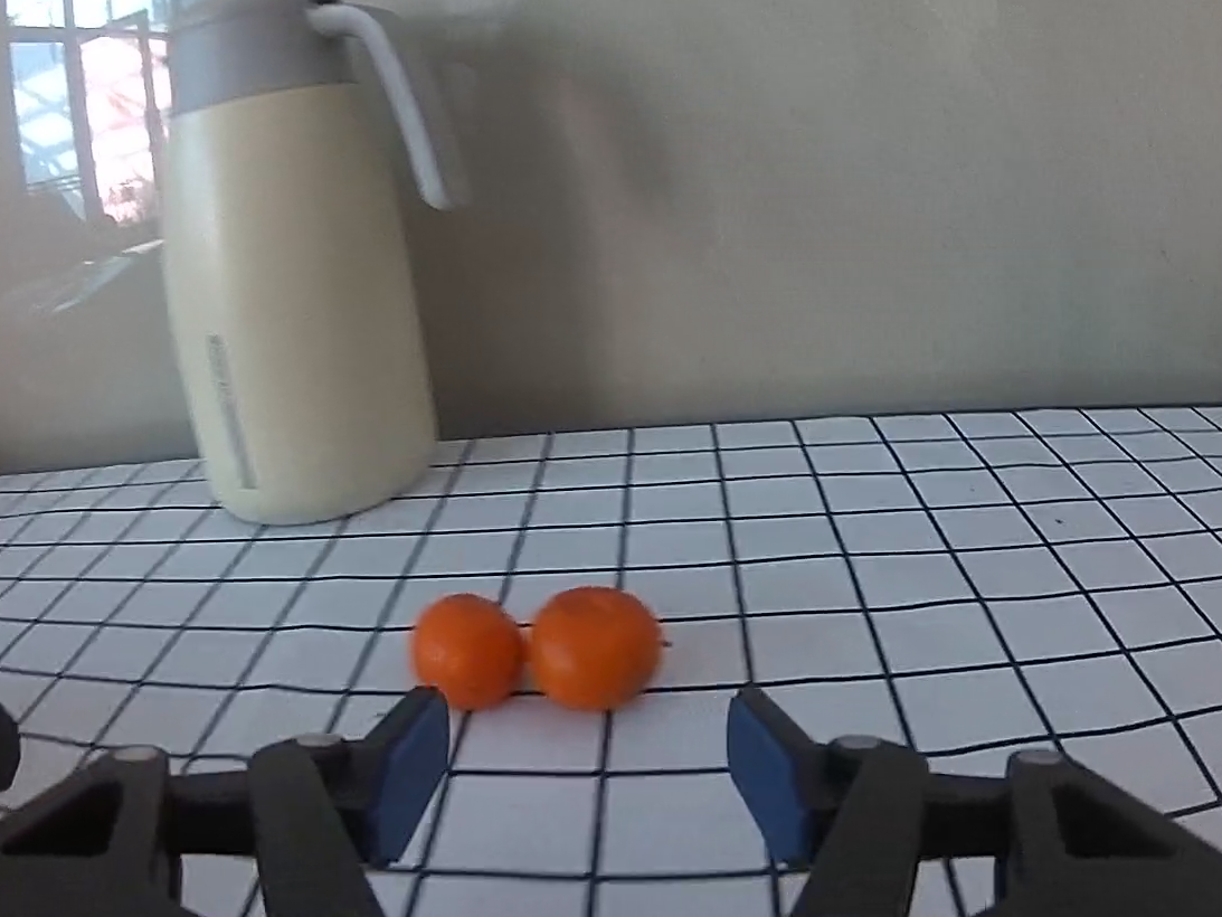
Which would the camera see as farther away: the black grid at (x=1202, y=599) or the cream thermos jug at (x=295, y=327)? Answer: The cream thermos jug
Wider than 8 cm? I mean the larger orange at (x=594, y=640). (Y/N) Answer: N
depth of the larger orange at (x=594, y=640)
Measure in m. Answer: Approx. 0.257 m
